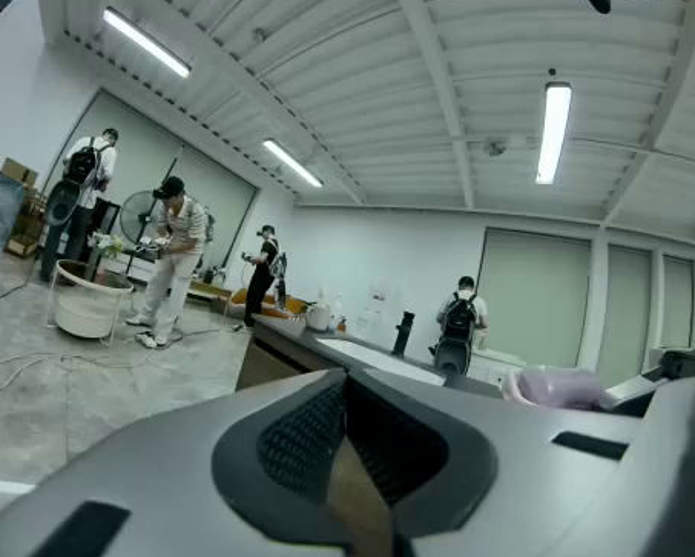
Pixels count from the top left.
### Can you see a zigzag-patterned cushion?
No.

### Is a ribbed white ceiling in the frame?
Yes.

